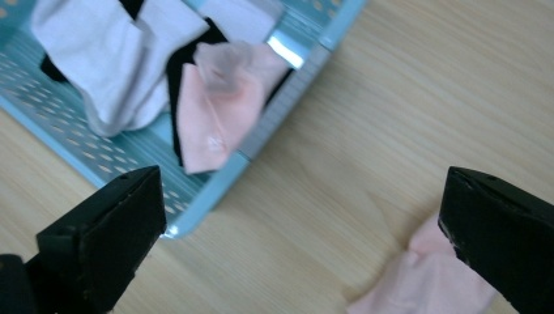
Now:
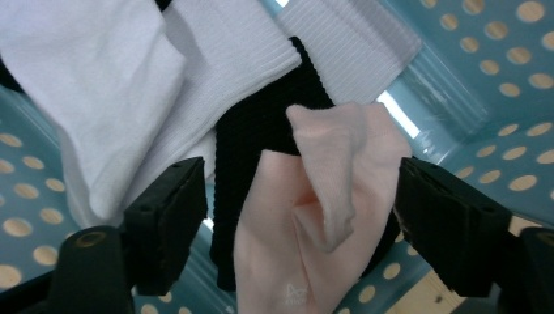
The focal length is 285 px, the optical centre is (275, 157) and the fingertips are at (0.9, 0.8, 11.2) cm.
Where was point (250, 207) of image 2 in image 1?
[181, 97]
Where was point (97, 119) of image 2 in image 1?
[101, 78]
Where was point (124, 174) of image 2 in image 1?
[117, 97]
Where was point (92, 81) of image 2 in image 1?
[97, 60]
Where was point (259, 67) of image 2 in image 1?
[183, 31]
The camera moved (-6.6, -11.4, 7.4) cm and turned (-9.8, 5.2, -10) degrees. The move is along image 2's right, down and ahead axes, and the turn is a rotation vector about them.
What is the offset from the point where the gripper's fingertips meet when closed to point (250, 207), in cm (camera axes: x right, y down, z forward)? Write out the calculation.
In image 1: (181, 97)
Lens distortion: small
Corrected for the turn = (181, 97) rotated by (9.8, -5.2, 10) degrees = (162, 21)
Parallax in y = 21 − 207 = -186 px
Pixels from centre = 21 − 157 = -136 px
Depth = (focal length × move down − pixels from centre × move ahead) ÷ parallax = (285 × (-11.4) − (-136) × 7.4) ÷ (-186) = (-3249 − (-1006.4)) ÷ (-186) = -2242.6 ÷ (-186) = 12.1 cm
Right of the camera = (x − centre x) × depth ÷ focal length = (250 − 275) × 12.1 ÷ 285 = -1.1 cm
Down from the camera = (y − centre y) × depth ÷ focal length = (207 − 157) × 12.1 ÷ 285 = 2.1 cm
From the fingertips = (right, down, depth) − fingertips = (-1.1, 2.1, 12.1) − (0.9, 0.8, 11.2) = (-2.0, 1.3, 0.9) cm
Between the fingers? maybe
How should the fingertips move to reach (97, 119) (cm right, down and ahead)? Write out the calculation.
In image 1: (101, 78)
Lens distortion: small
Corrected for the turn = (101, 78) rotated by (9.8, -5.2, 10) degrees = (71, -21)
Parallax in y = -21 − 119 = -140 px
Pixels from centre = -21 − 157 = -178 px
Depth = (focal length × move down − pixels from centre × move ahead) ÷ parallax = (285 × (-11.4) − (-178) × 7.4) ÷ (-140) = (-3249 − (-1317.2)) ÷ (-140) = -1931.8 ÷ (-140) = 13.8 cm
Right of the camera = (x − centre x) × depth ÷ focal length = (97 − 275) × 13.8 ÷ 285 = -8.6 cm
Down from the camera = (y − centre y) × depth ÷ focal length = (119 − 157) × 13.8 ÷ 285 = -1.8 cm
From the fingertips = (right, down, depth) − fingertips = (-8.6, -1.8, 13.8) − (0.9, 0.8, 11.2) = (-9.5, -2.6, 2.6) cm
Between the fingers? no
